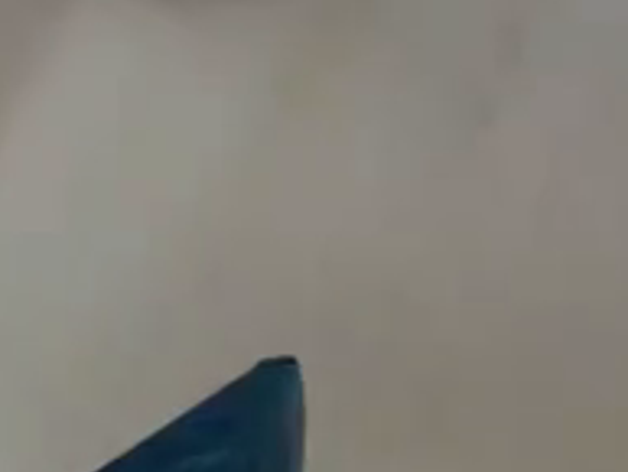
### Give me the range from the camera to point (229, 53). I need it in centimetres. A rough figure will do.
20 centimetres.

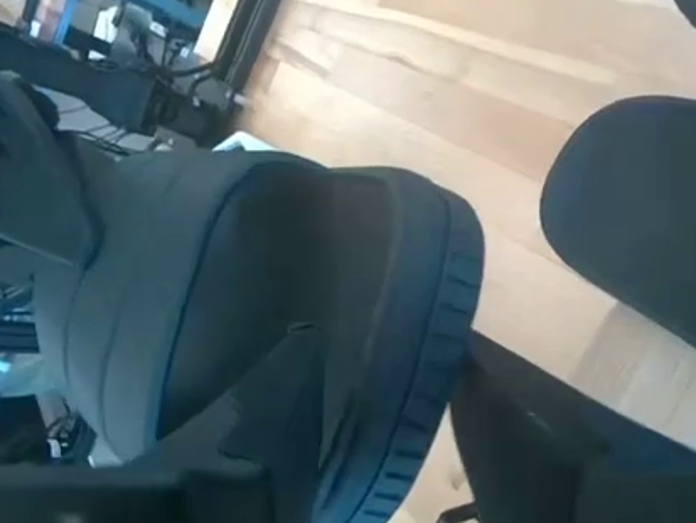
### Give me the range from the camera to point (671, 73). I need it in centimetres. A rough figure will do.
36 centimetres.

